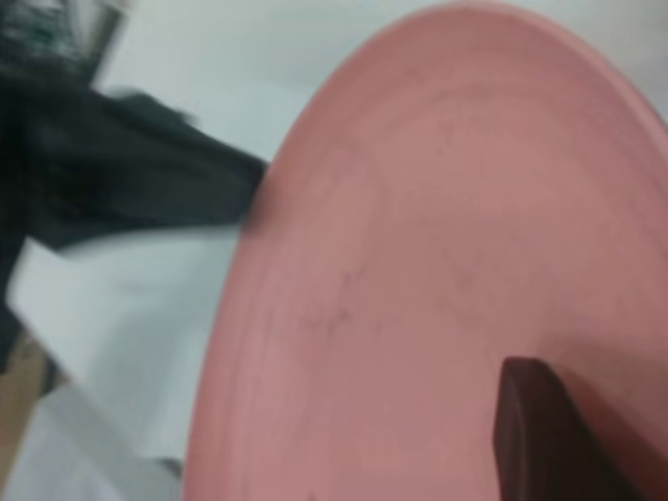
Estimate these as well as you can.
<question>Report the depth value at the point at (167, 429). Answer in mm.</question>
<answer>Roughly 472 mm from the viewpoint.</answer>
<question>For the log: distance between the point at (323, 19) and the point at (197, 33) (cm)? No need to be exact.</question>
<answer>About 14 cm apart.</answer>
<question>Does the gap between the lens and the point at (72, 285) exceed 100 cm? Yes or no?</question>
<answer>No</answer>
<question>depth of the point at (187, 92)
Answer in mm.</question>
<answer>Around 552 mm.</answer>
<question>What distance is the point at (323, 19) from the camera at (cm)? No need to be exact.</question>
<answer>Around 47 cm.</answer>
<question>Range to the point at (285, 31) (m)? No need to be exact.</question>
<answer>The camera is 0.49 m from the point at (285, 31).</answer>
